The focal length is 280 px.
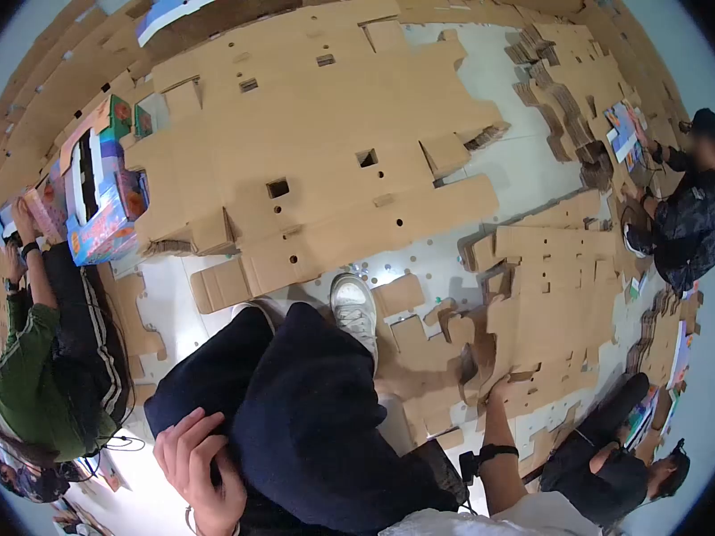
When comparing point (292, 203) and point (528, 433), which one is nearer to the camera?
point (292, 203)

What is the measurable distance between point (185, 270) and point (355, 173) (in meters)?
0.511

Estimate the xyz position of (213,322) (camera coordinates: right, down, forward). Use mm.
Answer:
(-386, 148, 655)

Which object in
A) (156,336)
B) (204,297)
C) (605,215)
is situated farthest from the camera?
(605,215)

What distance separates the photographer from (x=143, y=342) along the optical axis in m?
0.628

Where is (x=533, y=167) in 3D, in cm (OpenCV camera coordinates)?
(58.2, -32.7, 72.0)

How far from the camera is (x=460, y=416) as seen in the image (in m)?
0.723

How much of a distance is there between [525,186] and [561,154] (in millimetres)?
225

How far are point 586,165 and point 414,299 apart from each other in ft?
2.714

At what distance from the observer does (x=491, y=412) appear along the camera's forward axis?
0.491 meters

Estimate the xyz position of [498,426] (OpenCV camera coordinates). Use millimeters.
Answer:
(295, 330, 445)

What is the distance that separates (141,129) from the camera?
0.512 m

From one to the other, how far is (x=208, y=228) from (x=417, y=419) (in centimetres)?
73.4

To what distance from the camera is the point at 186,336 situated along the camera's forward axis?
640 millimetres

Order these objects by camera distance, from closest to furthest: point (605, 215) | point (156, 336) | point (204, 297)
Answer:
point (204, 297) → point (156, 336) → point (605, 215)

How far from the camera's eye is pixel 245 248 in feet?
1.549

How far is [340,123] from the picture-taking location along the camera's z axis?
1.604 ft

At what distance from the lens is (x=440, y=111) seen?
1.611 feet

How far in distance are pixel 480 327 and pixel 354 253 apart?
0.422 m

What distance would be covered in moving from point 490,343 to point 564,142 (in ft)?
2.311

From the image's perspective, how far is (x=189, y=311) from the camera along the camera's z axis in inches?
25.00

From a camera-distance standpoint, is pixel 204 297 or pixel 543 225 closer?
pixel 204 297

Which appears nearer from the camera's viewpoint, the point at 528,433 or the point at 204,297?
the point at 204,297
